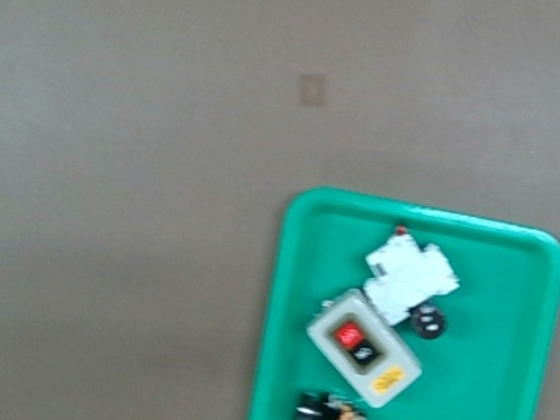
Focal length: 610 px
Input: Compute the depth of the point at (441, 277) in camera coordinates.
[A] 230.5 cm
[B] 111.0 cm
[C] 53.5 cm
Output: C
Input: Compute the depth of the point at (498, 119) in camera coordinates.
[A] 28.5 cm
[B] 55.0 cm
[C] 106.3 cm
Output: B
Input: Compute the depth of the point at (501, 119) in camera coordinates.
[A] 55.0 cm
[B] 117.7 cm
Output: A
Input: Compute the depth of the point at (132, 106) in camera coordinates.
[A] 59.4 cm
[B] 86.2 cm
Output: A
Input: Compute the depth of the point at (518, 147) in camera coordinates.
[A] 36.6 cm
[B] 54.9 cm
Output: B
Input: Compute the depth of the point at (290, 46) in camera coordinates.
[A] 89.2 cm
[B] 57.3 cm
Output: B
